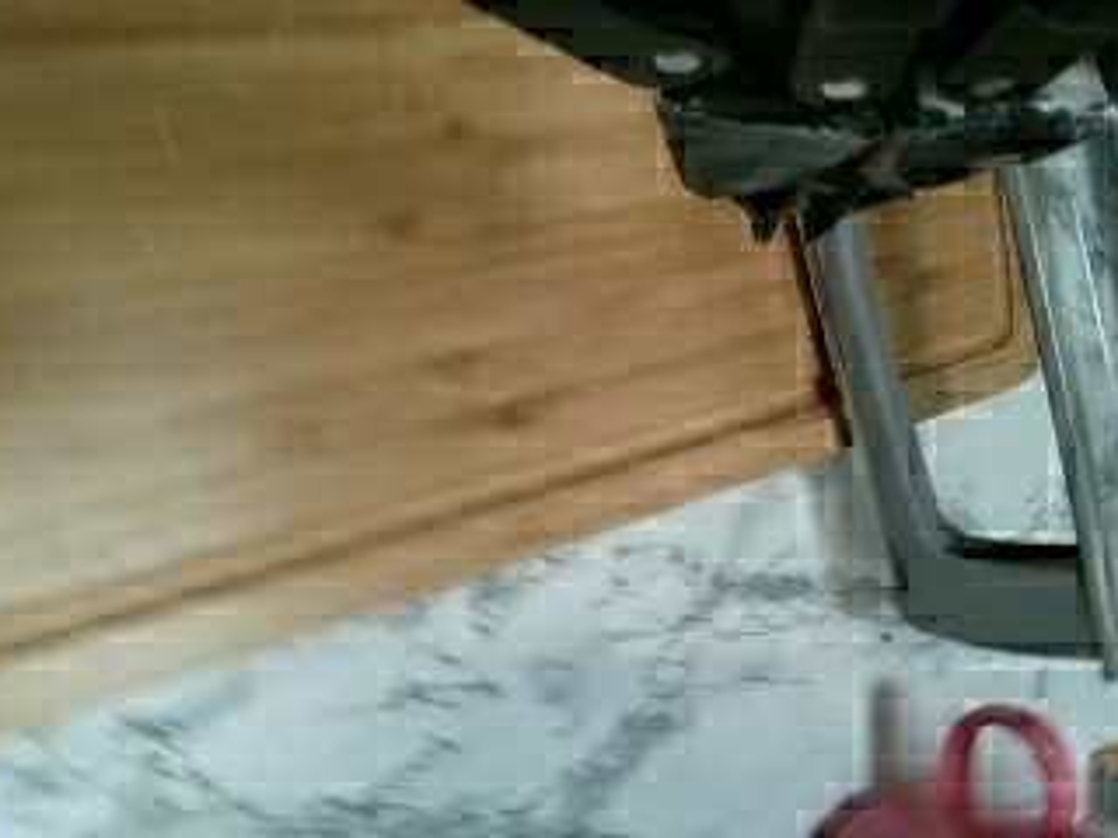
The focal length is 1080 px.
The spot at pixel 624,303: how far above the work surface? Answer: About 17 mm
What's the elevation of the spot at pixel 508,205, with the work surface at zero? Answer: About 15 mm
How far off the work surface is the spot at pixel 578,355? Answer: About 17 mm
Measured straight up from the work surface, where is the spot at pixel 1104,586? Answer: About 83 mm
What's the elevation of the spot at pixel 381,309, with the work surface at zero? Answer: About 15 mm
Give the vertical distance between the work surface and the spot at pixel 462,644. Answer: About 0 mm
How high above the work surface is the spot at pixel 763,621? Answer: About 0 mm
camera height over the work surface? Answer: About 256 mm
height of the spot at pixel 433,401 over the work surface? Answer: About 16 mm
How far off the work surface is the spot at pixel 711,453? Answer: About 18 mm
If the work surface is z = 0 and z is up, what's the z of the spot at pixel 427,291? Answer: About 16 mm
